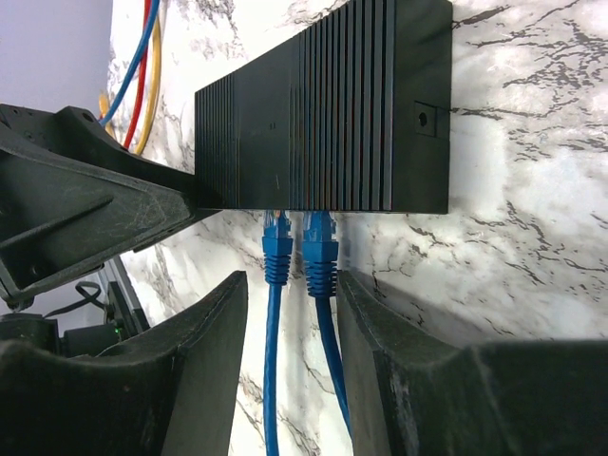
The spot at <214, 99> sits 188 mm from the camera.
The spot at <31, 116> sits 212 mm from the camera.
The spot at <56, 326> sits 404 mm from the camera.
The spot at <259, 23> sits 203 mm from the camera.
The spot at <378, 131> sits 106 mm from the camera.
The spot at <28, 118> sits 209 mm from the camera.
